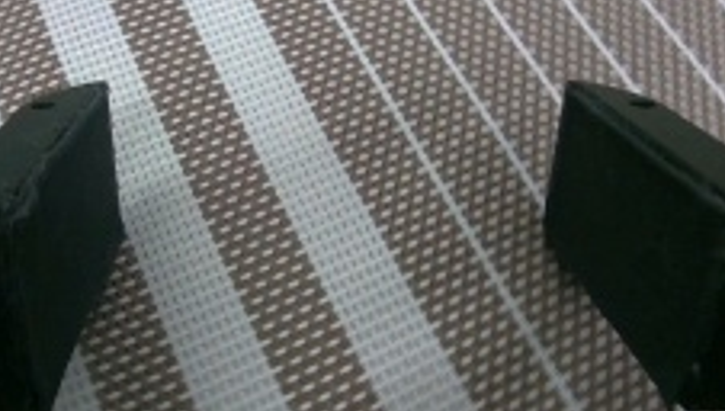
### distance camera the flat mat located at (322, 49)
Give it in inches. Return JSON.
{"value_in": 5.5}

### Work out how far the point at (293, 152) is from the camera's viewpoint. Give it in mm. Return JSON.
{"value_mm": 125}

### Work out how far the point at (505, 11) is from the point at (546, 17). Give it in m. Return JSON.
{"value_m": 0.009}

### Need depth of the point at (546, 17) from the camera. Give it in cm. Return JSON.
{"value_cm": 15.1}

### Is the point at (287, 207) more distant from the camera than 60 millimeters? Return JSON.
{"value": true}

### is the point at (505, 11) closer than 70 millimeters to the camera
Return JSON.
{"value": false}

